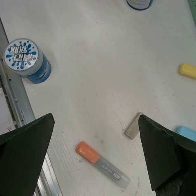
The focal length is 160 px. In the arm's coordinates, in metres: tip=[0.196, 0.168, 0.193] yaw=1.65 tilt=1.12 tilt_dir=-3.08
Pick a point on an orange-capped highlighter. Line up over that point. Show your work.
Orange-capped highlighter: at (101, 164)
Where the gripper would land: (96, 128)
Gap right in the image ≈ 0.012 m
Gap up in the image ≈ -0.065 m
Image right, in the arm's axes = (cos(yaw), sin(yaw)) = (cos(1.65), sin(1.65)) = (-0.079, 0.997)
Image up, in the arm's axes = (-sin(yaw), cos(yaw)) = (-0.997, -0.079)
Move = gap right × image right + gap up × image up = 0.012 × (-0.079, 0.997) + (-0.065) × (-0.997, -0.079) = (0.064, 0.017) m
New position = tip + move = (0.196, 0.168) + (0.064, 0.017) = (0.260, 0.185) m
Distance to move = √(0.064² + 0.017²) = 0.066 m
Lined up before the move (within 0.02 m)? 0.066 ≥ 0.02, so no
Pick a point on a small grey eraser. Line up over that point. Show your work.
Small grey eraser: at (133, 126)
Where the gripper would land: (96, 128)
Gap right in the image ≈ 0.073 m
Gap up in the image ≈ 0.004 m
Image right, in the arm's axes = (cos(yaw), sin(yaw)) = (cos(1.65), sin(1.65)) = (-0.079, 0.997)
Image up, in the arm's axes = (-sin(yaw), cos(yaw)) = (-0.997, -0.079)
Move = gap right × image right + gap up × image up = 0.073 × (-0.079, 0.997) + 0.004 × (-0.997, -0.079) = (-0.010, 0.072) m
New position = tip + move = (0.196, 0.168) + (-0.010, 0.072) = (0.186, 0.240) m
Distance to move = √((-0.010)² + 0.072²) = 0.073 m
Lined up before the move (within 0.02 m)? 0.073 ≥ 0.02, so no
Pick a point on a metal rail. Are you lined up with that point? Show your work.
Metal rail: at (9, 96)
Where the gripper would land: (96, 128)
Gap right in the image ≈ -0.183 m
Gap up in the image ≈ 0.066 m
Image right, in the arm's axes = (cos(yaw), sin(yaw)) = (cos(1.65), sin(1.65)) = (-0.079, 0.997)
Image up, in the arm's axes = (-sin(yaw), cos(yaw)) = (-0.997, -0.079)
Move = gap right × image right + gap up × image up = -0.183 × (-0.079, 0.997) + 0.066 × (-0.997, -0.079) = (-0.051, -0.188) m
New position = tip + move = (0.196, 0.168) + (-0.051, -0.188) = (0.145, -0.020) m
Distance to move = √((-0.051)² + (-0.188)²) = 0.195 m
Lined up (within 0.02 m)? 0.195 ≥ 0.02, so no
